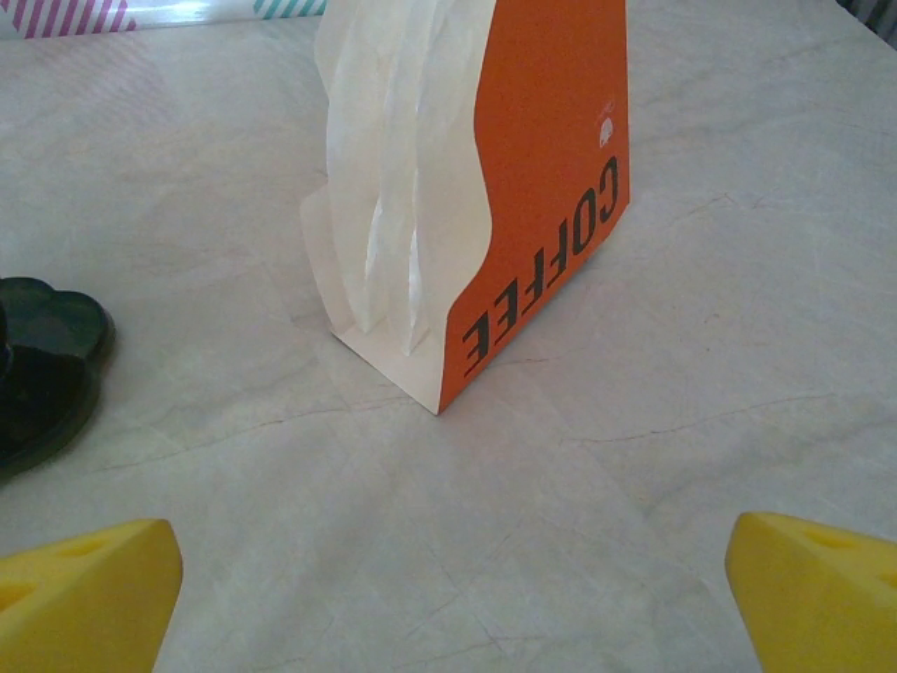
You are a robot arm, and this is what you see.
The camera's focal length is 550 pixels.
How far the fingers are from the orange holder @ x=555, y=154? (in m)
About 0.122 metres straight-line.
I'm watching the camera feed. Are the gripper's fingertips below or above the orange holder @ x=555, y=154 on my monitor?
In the image, the gripper's fingertips are below the orange holder @ x=555, y=154.
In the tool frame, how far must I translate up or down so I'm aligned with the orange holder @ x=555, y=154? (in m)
Go 0.049 metres up.
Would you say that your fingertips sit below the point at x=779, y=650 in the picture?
No.
